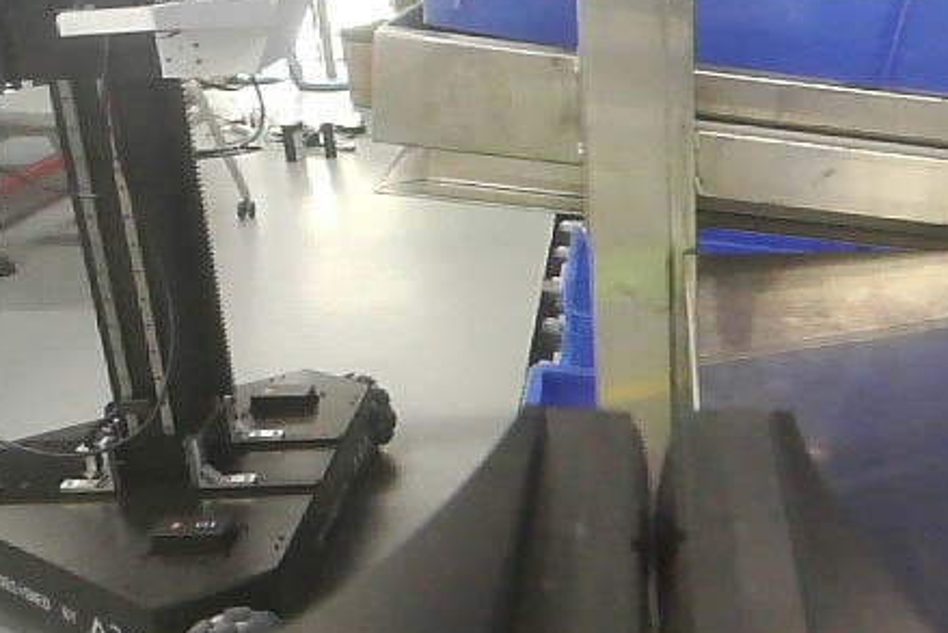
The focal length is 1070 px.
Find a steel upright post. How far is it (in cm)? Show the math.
Position in the image: (633, 89)
Endpoints: (582, 122), (695, 121)
Size in pixels = √((695 − 582)² + (122 − 121)²) = 113 px
Real size ≈ 6.0 cm
Depth = focal length × real size ÷ size in pixels = 1070 × 6.0 ÷ 113 = 56.8 cm
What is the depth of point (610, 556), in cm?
8.7
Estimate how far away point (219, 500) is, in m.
1.499
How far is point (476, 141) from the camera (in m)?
0.614
